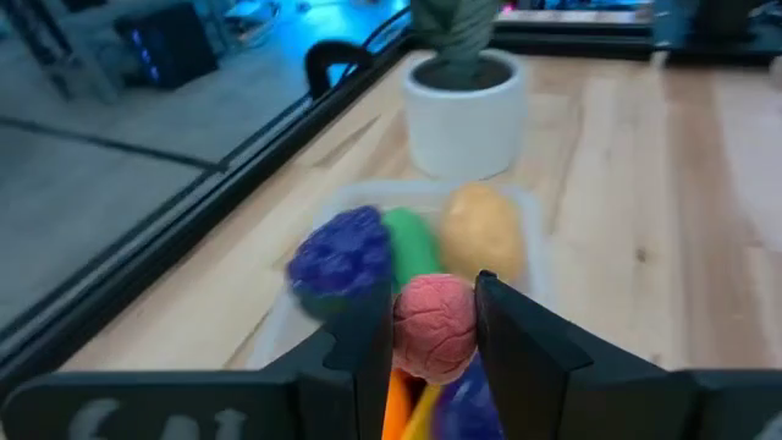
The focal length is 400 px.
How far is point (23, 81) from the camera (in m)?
3.029
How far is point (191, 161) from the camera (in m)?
2.034
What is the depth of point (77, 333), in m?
0.237
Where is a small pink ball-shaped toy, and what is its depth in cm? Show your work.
Position in the image: (435, 303)
Edge pixels: (434, 274), (434, 383)
Apparent size = 383 - 274 = 109 px
Physical size ≈ 2.8 cm
Distance = focal length · physical size / apparent size = 400 · 2.8 / 109 = 10.3 cm
